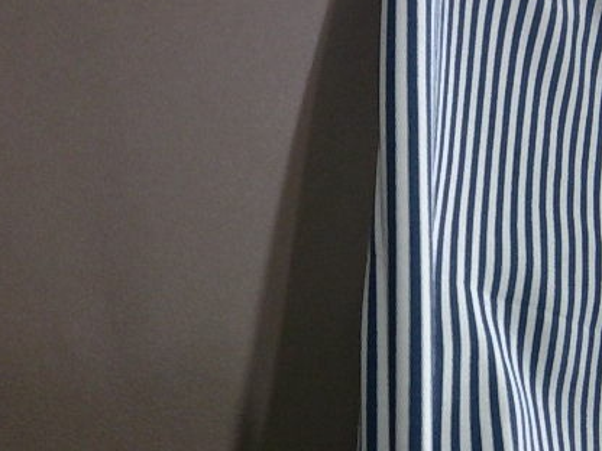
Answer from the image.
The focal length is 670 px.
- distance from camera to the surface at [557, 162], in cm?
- 27.0 cm.
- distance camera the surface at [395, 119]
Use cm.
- 20.8 cm.
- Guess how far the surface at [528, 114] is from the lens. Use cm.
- 27.0 cm.
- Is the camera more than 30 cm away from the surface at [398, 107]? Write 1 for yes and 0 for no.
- 0
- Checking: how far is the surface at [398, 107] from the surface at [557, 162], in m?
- 0.098 m.
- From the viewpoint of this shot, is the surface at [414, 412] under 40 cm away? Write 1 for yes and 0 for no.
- 1
